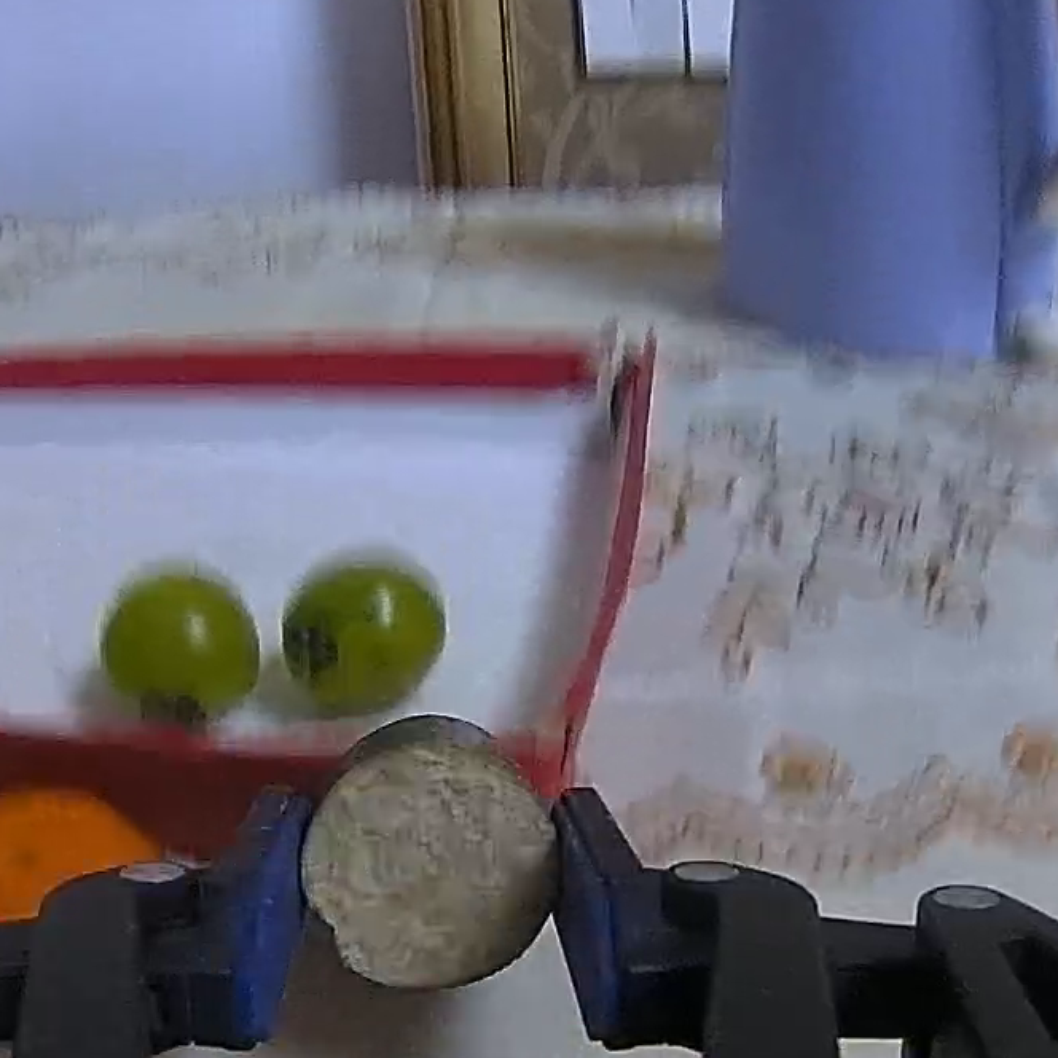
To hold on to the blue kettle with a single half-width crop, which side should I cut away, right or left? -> left
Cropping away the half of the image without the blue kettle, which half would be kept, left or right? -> right
